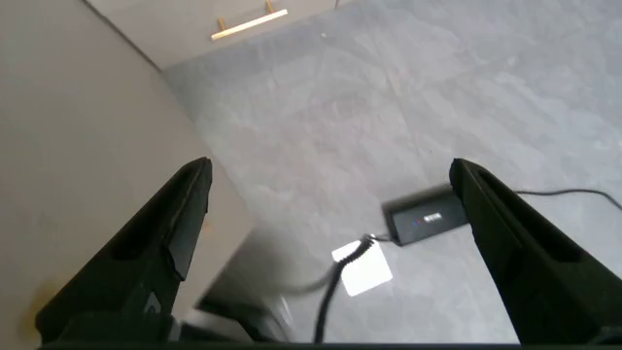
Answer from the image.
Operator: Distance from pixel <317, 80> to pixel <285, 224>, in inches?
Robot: 15.0
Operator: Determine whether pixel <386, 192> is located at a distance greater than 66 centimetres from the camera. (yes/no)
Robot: yes
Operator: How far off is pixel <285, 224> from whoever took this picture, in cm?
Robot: 81.8
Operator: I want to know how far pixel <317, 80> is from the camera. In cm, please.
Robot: 83.2
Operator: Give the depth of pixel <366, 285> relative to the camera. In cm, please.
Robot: 82.5
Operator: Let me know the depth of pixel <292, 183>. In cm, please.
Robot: 81.8
